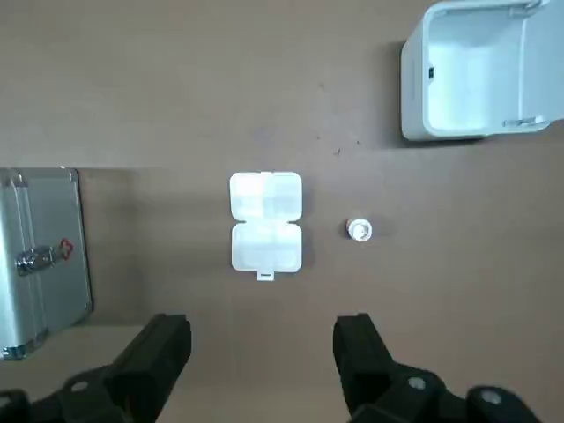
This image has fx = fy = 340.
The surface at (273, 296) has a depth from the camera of 564 mm.
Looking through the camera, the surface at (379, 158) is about 522 mm away.
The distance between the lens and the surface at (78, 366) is 606 mm.
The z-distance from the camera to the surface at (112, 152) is 546 mm.
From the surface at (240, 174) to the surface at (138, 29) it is 271 mm.
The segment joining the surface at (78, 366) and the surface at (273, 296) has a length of 379 mm.
